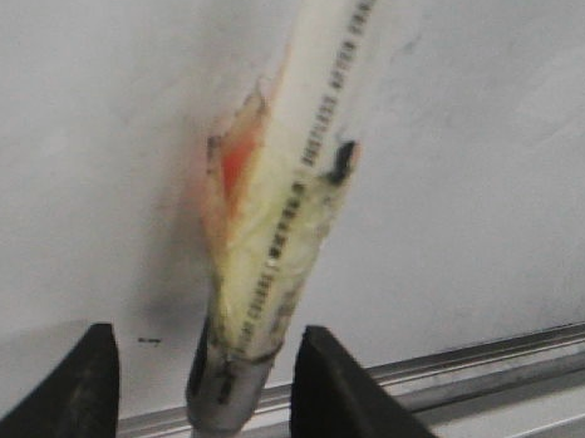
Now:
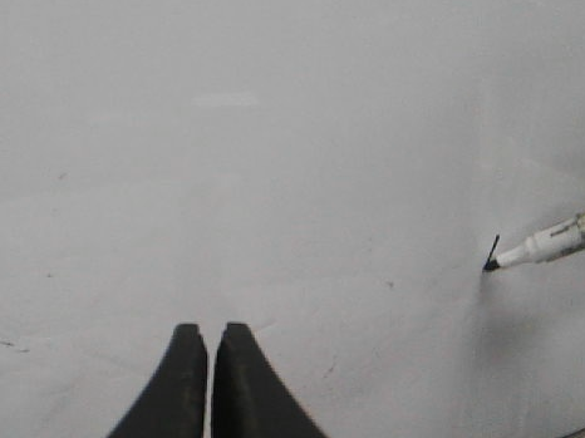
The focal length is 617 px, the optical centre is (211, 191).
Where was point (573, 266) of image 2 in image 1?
out of view
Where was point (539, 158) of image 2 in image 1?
out of view
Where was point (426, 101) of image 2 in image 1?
out of view
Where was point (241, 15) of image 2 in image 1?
out of view
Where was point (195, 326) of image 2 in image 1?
on the gripper
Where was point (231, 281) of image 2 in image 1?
out of view
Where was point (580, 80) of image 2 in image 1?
out of view
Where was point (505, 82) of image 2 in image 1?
out of view
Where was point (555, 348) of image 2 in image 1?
out of view
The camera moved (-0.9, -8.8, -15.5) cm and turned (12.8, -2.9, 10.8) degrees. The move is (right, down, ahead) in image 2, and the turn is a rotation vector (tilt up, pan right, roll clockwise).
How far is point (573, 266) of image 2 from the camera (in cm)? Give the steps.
Match in image 1: out of view, so can't triangulate
Depth by eye ≈ 32.6 cm
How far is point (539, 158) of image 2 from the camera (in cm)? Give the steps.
Match in image 1: out of view, so can't triangulate
Depth by eye ≈ 29.2 cm
